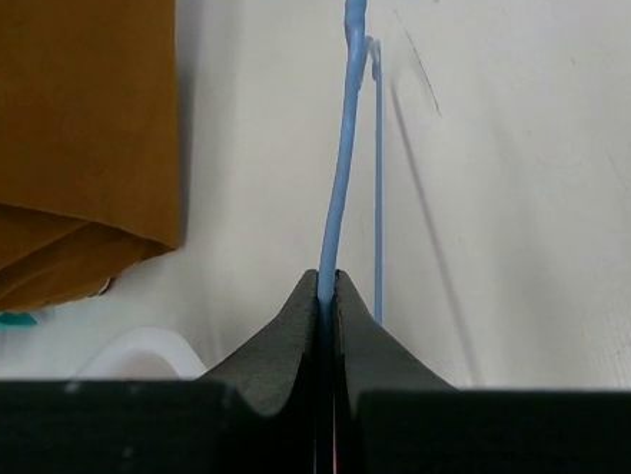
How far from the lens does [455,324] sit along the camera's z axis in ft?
1.085

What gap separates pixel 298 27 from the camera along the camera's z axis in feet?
1.405

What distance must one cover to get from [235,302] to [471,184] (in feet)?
0.586

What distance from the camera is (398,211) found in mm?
361

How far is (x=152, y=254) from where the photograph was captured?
40.0cm

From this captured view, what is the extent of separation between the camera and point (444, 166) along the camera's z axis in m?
0.355

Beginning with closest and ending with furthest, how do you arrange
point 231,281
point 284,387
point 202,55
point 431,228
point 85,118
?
point 284,387 < point 85,118 < point 431,228 < point 231,281 < point 202,55

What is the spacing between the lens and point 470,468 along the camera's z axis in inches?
1.26

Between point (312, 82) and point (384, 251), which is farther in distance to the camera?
point (312, 82)

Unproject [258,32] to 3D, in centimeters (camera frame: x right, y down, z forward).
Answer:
(-4.6, -16.4, 44.4)

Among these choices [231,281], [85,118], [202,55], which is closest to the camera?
[85,118]

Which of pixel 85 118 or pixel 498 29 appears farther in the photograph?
pixel 498 29

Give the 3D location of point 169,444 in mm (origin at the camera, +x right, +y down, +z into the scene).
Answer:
(-9, 12, 33)

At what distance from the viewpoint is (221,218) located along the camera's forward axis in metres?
0.416

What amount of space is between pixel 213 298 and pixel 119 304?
8.5 cm

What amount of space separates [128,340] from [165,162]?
13.0 cm

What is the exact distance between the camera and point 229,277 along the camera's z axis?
40.1 cm

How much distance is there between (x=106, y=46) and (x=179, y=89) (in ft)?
0.457

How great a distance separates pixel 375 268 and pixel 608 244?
137 mm

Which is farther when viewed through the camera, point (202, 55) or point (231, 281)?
point (202, 55)

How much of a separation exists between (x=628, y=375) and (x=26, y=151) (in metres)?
0.318

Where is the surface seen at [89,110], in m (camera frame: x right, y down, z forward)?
(-0.121, -0.068, 0.300)

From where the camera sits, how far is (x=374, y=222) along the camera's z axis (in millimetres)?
366
